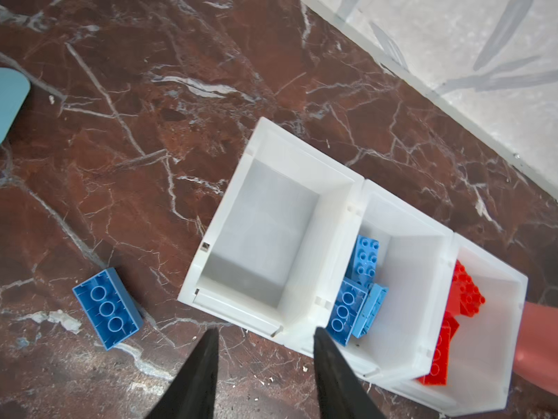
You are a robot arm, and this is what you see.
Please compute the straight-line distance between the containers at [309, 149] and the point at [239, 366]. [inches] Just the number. 9.3
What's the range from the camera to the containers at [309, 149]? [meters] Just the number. 0.230
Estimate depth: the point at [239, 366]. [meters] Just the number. 0.266
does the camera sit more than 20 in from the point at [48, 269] No
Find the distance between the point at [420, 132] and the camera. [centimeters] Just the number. 37.9
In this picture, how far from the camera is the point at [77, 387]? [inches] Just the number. 8.6
